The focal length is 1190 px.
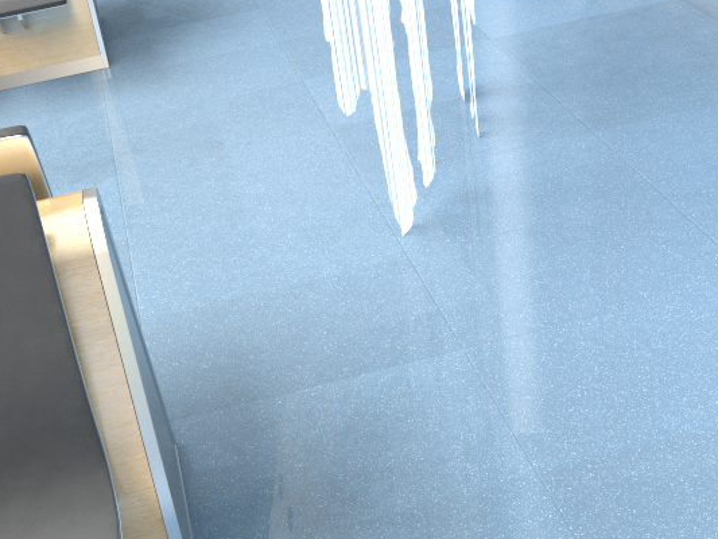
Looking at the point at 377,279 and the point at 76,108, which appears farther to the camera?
the point at 76,108

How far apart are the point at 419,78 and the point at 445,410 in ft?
3.55

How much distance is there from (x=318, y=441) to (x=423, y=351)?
39cm

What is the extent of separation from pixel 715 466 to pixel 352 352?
35.8 inches

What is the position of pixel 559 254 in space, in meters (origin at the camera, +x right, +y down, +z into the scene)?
(0.52, -0.04, 3.15)

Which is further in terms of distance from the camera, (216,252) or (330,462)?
(216,252)

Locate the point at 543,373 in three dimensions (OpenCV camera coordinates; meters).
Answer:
(0.42, 0.24, 2.70)

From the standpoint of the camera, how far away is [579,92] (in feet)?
13.3

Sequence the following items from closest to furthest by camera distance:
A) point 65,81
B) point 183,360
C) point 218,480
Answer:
point 218,480, point 183,360, point 65,81

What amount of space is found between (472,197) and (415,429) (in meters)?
1.09

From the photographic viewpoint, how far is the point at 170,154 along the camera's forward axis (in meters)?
4.08

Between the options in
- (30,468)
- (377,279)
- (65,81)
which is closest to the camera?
(30,468)

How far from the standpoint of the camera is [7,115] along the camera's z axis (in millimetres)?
4638

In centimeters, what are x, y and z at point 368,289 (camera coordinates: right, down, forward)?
(2, 5, 312)

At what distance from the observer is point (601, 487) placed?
7.69ft

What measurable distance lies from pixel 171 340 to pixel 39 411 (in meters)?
1.19

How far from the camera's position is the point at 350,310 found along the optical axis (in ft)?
9.98

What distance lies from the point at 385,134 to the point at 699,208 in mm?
873

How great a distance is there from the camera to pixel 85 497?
1.89m

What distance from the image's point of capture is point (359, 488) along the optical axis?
2.43 meters

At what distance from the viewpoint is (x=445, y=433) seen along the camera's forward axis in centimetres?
256

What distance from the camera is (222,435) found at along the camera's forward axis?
2.65 m

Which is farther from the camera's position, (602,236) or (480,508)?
(602,236)
